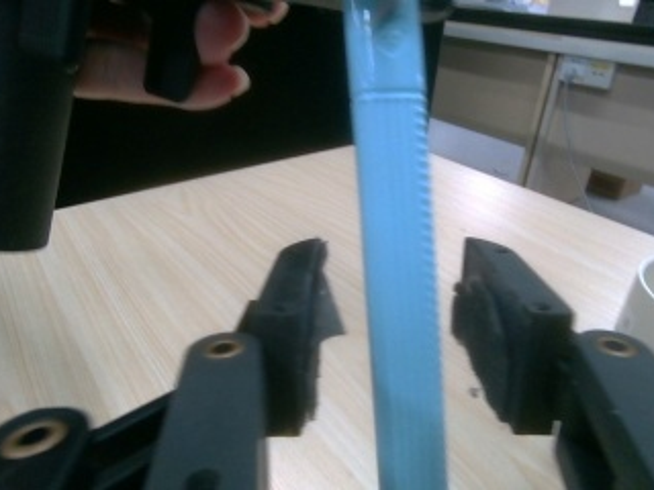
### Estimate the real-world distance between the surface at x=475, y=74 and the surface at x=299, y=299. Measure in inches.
71.0

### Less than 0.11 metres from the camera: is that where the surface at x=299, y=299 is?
yes

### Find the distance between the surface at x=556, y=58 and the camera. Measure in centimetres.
139.2

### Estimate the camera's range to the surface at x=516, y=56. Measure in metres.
1.509

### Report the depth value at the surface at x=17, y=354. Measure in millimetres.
281

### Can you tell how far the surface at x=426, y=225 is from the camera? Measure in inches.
2.9

